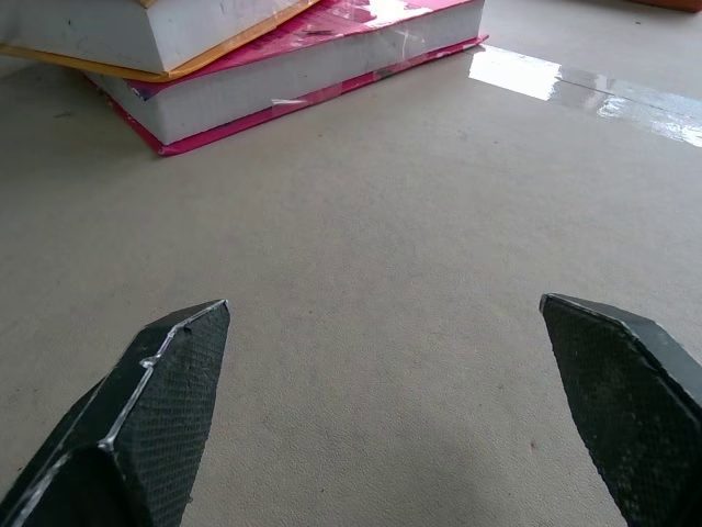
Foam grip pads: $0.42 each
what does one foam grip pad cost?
$0.42

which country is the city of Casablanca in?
Morocco

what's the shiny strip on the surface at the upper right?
clear tape

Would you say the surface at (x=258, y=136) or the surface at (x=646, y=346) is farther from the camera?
The surface at (x=258, y=136).

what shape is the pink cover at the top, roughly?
rectangular

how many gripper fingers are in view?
two

